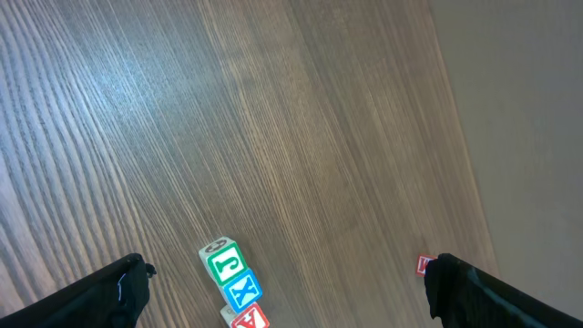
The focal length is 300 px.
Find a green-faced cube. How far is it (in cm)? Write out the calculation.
Position in the image: (221, 256)
Edge pixels: (213, 242), (233, 278)
Span in the image = sqrt((233 - 213)^2 + (278 - 242)^2) = 41 px
Physical span ≈ 3.7 cm
Depth = focal length * physical span / span in the image = 300 * 3.7 / 41 = 27.1 cm
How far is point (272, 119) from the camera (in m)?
0.323
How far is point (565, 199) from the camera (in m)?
0.421
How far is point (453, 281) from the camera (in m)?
0.084
